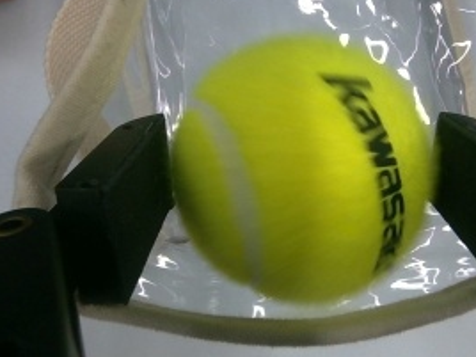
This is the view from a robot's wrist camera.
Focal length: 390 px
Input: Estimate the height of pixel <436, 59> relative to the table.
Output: 0.0 cm
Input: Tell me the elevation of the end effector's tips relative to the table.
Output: 17.5 cm
